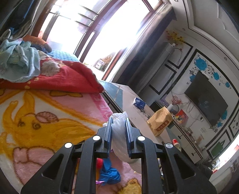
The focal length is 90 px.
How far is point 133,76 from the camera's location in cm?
223.3

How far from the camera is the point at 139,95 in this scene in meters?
2.469

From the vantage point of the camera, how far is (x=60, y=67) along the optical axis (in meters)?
0.377

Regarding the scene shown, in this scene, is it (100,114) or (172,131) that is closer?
(100,114)

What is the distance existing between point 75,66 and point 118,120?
496 millimetres

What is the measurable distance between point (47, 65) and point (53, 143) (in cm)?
36.4

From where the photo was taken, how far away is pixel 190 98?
67.91 inches

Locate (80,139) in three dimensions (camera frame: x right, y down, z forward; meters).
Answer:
(-0.120, 0.129, 0.247)

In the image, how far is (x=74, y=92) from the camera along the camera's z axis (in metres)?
0.403

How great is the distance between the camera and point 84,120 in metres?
0.320

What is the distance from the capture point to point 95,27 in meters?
1.120

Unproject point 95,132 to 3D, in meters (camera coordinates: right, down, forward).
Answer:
(-0.086, 0.122, 0.306)

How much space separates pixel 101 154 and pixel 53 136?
221mm

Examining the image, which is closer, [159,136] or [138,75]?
[159,136]

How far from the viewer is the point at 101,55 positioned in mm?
2629

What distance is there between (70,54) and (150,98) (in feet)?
7.185

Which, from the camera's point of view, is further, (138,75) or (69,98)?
(138,75)
